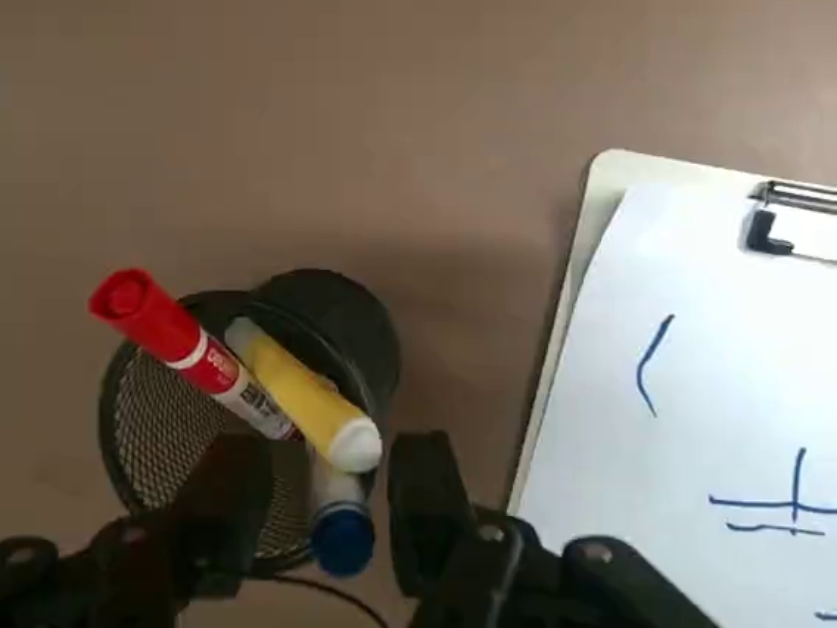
Operator: Starting at the blue pen at (341, 532) in the picture, would you move down or up to reach the red pen at (176, 339)?
Robot: up
Operator: Work out the camera-relative left/right, up/down and forward/back move that takes the blue pen at (341, 532) to the spot where the yellow pen at (299, 400) is. A rough figure will do.
Robot: left by 14 mm / up by 22 mm / forward by 39 mm
Operator: Is the yellow pen at (299, 400) narrow enough to fit in a gripper that opens to 33 mm? Yes or no?
Robot: yes
Operator: With fingers that open to 29 mm, is the blue pen at (341, 532) narrow enough for the gripper to close around it? Yes or no?
Robot: yes
